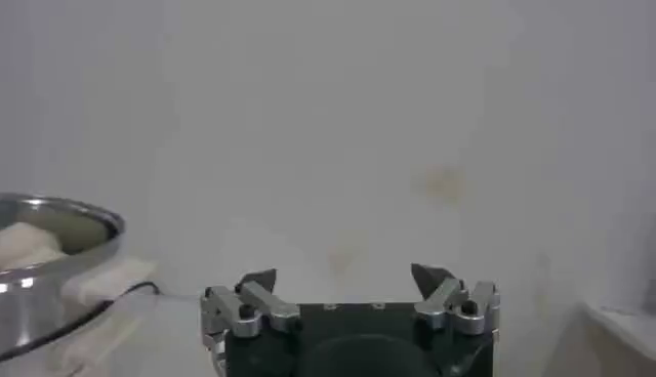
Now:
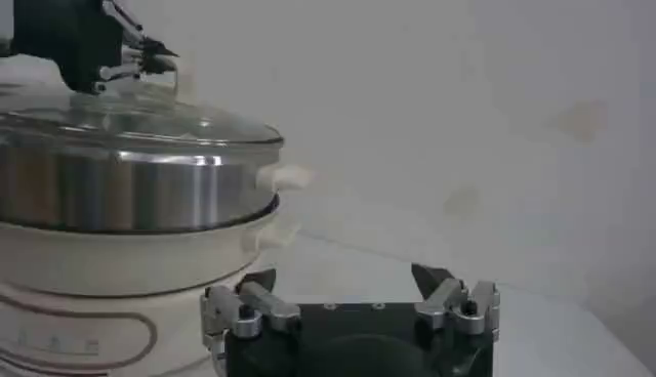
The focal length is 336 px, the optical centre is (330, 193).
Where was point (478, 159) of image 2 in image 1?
[357, 221]
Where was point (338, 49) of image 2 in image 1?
[219, 115]
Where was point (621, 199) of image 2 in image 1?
[484, 255]
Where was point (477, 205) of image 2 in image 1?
[360, 265]
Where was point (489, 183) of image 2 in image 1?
[369, 244]
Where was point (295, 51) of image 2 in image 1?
[176, 116]
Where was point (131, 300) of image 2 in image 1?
out of view
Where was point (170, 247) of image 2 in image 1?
out of view
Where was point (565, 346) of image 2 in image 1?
out of view
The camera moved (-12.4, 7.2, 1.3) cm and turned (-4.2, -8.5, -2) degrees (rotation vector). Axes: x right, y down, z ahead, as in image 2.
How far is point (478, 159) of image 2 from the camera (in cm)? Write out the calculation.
Match in image 1: (357, 221)
Lens distortion: small
Without the rotation = (357, 221) rotated by (4.2, 8.5, 2) degrees = (407, 198)
Parallax in x = 407 - 478 = -71 px
Pixels from centre = 407 - 330 = 77 px
Depth = (focal length * move right - pixels from centre * move ahead) / parallax = (336 * (-12.4) - 77 * 1.3) / (-71) = (-4166.4 - 100.1) / (-71) = -4266.5 / (-71) = 60.1 cm
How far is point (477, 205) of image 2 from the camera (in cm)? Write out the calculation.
Match in image 1: (360, 265)
Lens distortion: small
Without the rotation = (360, 265) rotated by (4.2, 8.5, 2) degrees = (408, 243)
Parallax in x = 408 - 477 = -69 px
Pixels from centre = 408 - 330 = 78 px
Depth = (focal length * move right - pixels from centre * move ahead) / parallax = (336 * (-12.4) - 78 * 1.3) / (-69) = (-4166.4 - 101.4) / (-69) = -4267.8 / (-69) = 61.9 cm
